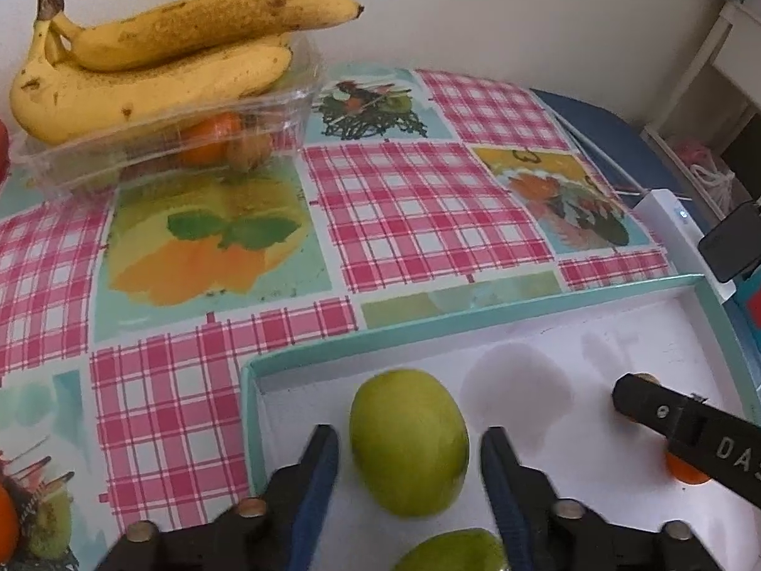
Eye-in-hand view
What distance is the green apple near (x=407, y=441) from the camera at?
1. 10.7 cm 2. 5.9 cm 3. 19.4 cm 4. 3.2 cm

1

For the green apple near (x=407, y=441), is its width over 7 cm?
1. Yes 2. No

2

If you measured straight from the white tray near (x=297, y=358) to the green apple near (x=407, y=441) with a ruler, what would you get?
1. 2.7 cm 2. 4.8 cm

2

